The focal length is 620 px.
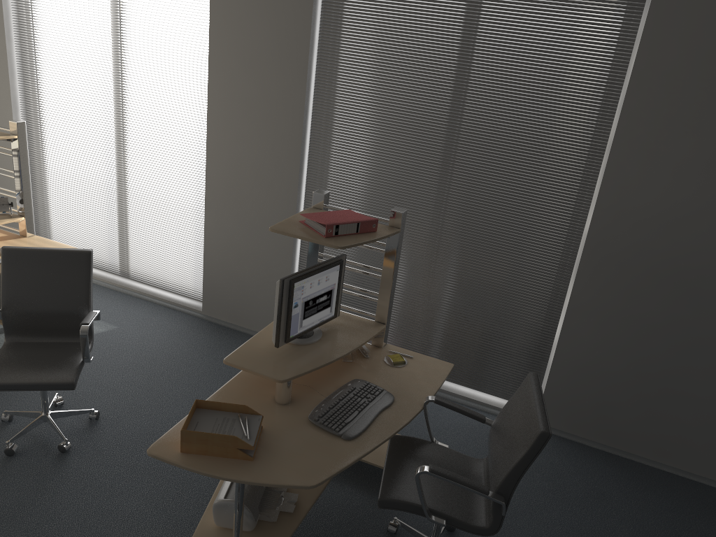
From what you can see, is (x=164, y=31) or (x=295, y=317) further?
(x=164, y=31)

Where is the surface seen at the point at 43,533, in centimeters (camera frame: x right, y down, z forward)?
(-154, 130, 303)

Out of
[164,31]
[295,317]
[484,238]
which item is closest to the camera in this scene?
[295,317]

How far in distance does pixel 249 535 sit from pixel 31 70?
14.4 feet

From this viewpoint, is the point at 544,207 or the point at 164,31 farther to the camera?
the point at 164,31

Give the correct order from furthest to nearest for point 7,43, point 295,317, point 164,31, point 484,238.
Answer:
point 7,43 > point 164,31 > point 484,238 > point 295,317

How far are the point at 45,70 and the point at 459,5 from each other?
12.0 ft

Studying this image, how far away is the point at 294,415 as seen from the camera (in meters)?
2.93

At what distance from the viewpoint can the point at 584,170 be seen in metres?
3.77

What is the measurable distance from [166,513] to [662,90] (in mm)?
3511

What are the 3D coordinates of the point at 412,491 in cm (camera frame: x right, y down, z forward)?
(25, 101, 282)

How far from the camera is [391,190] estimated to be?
4300 mm

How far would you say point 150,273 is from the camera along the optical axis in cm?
540

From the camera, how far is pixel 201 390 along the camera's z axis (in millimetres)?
4274

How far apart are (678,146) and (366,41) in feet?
6.55

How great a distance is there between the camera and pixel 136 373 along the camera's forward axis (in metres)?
4.38

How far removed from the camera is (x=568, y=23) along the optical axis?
11.7 ft

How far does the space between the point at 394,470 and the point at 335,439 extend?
36 centimetres

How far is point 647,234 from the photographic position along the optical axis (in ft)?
12.1

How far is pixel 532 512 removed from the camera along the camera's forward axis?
356cm

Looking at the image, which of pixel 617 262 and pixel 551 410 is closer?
pixel 617 262

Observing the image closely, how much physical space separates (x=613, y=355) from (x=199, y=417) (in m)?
2.66

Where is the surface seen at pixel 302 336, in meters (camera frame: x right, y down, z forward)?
(-0.30, 0.36, 3.30)
